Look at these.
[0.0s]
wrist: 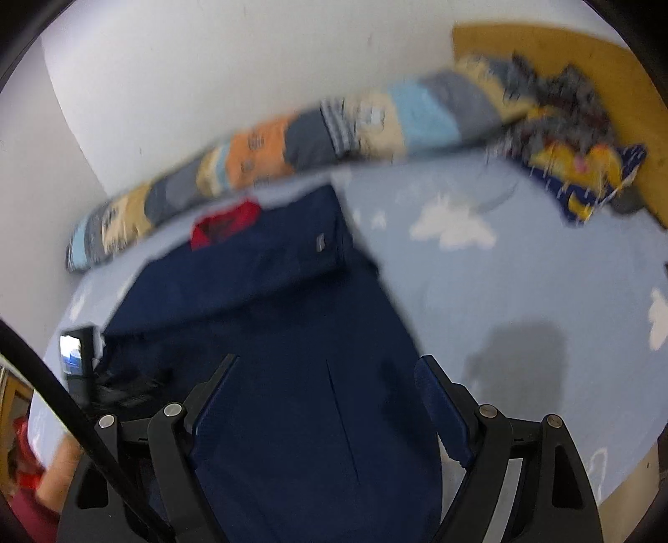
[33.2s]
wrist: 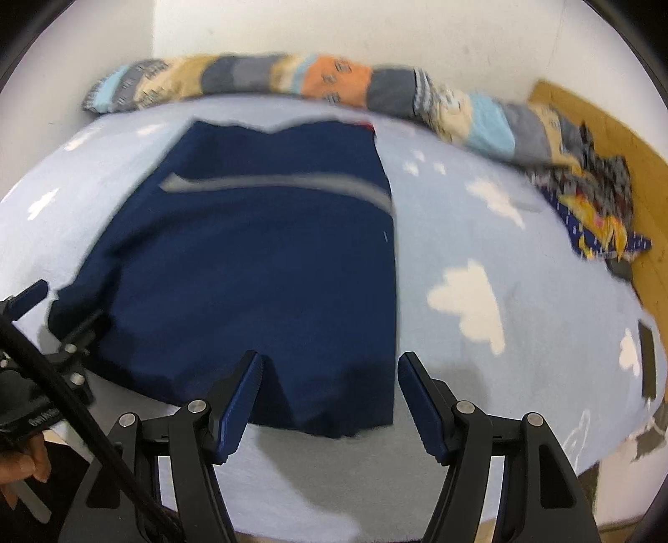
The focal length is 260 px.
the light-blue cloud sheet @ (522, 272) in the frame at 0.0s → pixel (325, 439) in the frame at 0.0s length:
29 cm.
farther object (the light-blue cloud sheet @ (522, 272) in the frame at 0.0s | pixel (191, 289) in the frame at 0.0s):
Pixel (191, 289) in the frame at 0.0s.
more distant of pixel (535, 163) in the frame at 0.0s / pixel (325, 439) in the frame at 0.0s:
Pixel (535, 163) in the frame at 0.0s.
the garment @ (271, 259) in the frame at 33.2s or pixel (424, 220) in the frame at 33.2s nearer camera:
The garment @ (271, 259) in the frame at 33.2s.
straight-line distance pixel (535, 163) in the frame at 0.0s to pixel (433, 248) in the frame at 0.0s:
34 cm.
